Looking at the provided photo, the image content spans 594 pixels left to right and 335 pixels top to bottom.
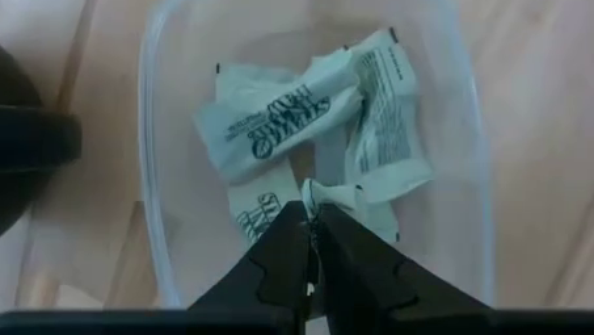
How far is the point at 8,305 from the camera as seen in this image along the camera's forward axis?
203 mm

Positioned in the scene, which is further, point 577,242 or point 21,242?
point 21,242

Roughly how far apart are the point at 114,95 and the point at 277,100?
0.081m

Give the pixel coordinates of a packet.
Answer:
[312, 199]

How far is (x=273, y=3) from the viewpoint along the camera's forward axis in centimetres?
16.1

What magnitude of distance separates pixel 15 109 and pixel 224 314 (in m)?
0.109

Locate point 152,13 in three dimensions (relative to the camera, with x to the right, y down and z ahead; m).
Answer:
(-0.060, -0.064, 0.171)

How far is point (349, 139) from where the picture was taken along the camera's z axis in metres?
0.151

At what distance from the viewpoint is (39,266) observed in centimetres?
19.7

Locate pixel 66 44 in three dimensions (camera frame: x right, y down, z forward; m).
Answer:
(-0.103, -0.055, 0.180)

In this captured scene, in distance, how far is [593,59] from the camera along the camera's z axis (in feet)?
0.474

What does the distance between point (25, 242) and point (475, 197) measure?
20.0 cm

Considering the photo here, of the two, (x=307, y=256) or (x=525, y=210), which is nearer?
(x=307, y=256)

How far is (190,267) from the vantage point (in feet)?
0.594

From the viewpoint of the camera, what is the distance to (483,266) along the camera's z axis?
16.0cm

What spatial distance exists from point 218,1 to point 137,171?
79 millimetres

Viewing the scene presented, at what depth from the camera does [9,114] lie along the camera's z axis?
0.110 metres

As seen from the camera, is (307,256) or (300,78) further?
(300,78)
